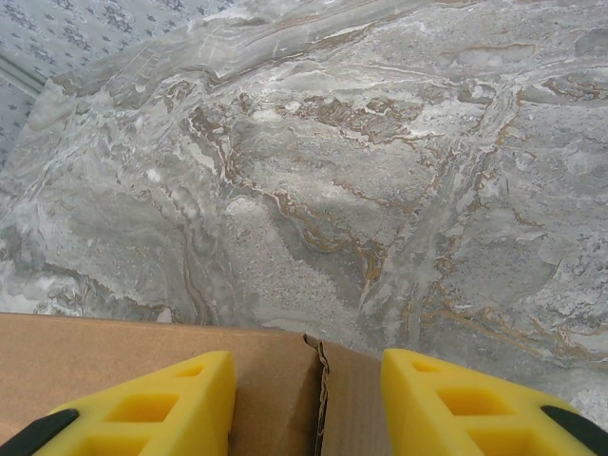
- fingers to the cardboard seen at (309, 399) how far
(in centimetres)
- About 0.8 cm.
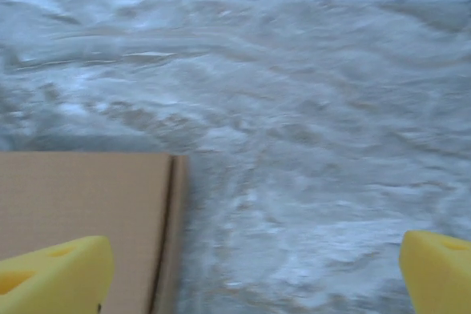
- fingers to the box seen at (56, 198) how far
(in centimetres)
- About 21.9 cm.
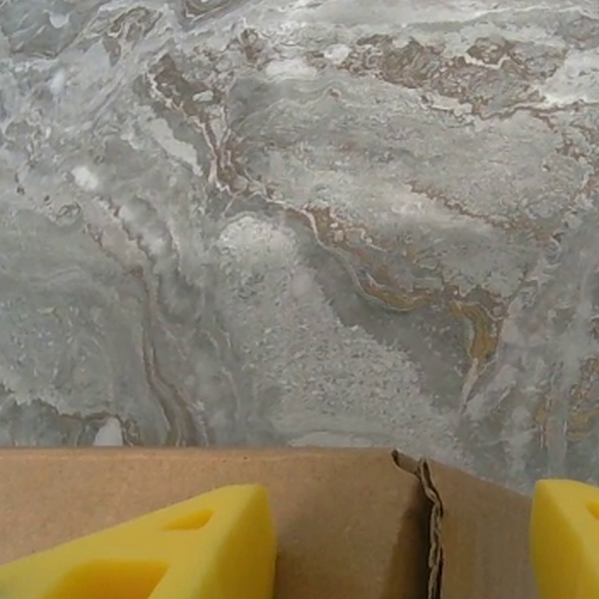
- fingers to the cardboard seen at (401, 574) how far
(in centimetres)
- About 0.8 cm.
